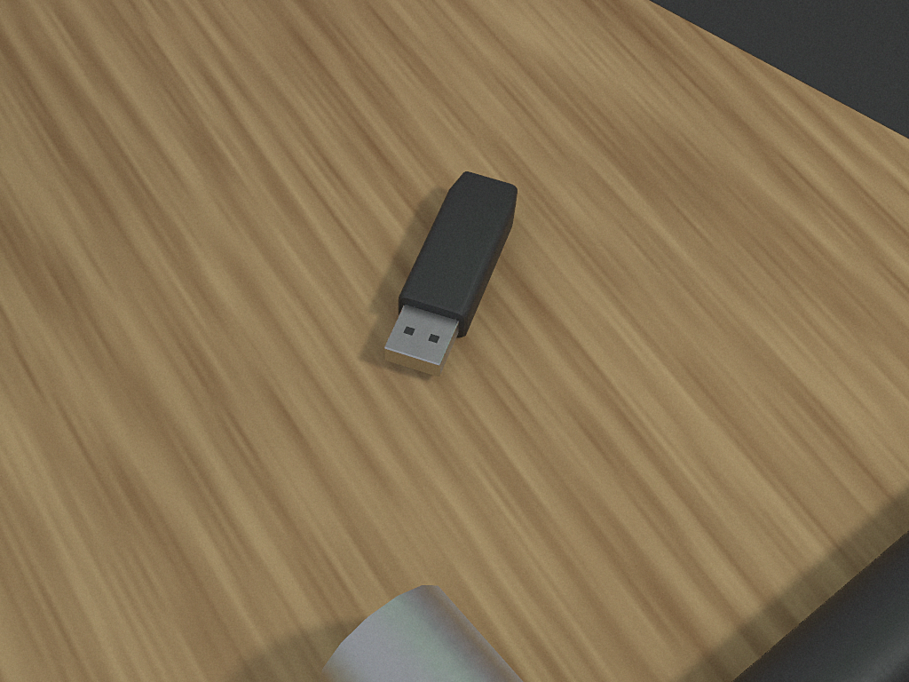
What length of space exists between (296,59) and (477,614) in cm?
14.9

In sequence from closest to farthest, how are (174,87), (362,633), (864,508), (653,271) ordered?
(362,633) < (864,508) < (653,271) < (174,87)

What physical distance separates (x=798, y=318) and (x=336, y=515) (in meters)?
0.108

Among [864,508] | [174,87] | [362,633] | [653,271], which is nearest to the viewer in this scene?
[362,633]

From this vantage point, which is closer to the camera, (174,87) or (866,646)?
(866,646)

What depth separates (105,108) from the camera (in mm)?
334

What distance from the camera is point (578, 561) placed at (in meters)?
0.271

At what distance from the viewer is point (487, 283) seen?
0.307 m

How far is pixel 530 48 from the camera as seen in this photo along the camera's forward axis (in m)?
0.353

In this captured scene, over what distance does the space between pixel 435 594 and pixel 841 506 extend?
88 millimetres

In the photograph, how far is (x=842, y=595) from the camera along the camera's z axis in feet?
0.812

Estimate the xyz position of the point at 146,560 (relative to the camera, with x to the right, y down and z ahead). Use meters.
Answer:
(-0.057, 0.041, 0.267)

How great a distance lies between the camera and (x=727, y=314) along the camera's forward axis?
1.009ft

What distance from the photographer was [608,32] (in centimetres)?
35.7

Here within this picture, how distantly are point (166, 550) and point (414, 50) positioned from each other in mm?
143

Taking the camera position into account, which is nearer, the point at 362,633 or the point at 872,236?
the point at 362,633

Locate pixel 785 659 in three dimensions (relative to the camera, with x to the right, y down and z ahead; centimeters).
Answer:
(5.4, 5.2, 23.7)

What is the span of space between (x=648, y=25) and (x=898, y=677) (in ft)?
0.604

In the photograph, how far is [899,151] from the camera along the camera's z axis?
1.110ft

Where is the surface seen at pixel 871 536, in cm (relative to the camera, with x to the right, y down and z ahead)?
(8.0, 3.8, 27.8)

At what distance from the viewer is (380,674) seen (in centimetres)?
23.0

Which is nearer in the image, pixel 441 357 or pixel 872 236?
pixel 441 357
